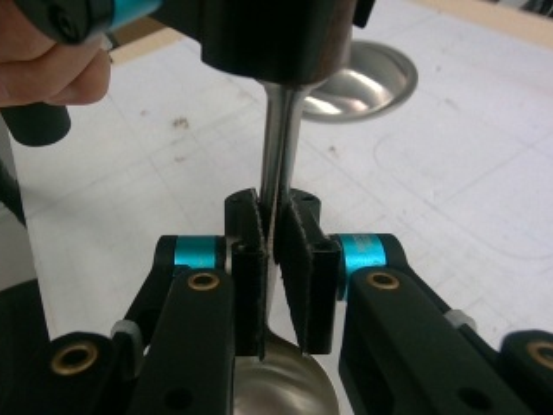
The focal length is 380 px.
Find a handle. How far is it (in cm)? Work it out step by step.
Pixel: (37, 121)
Endpoints: (10, 128), (69, 120)
Apparent size = √((69 − 10)² + (128 − 120)²) = 60 px
Physical size ≈ 2.5 cm
Distance = focal length × physical size ÷ apparent size = 380 × 2.5 ÷ 60 = 15.8 cm
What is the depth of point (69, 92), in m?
0.147
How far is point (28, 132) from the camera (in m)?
0.163
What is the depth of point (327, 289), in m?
0.074
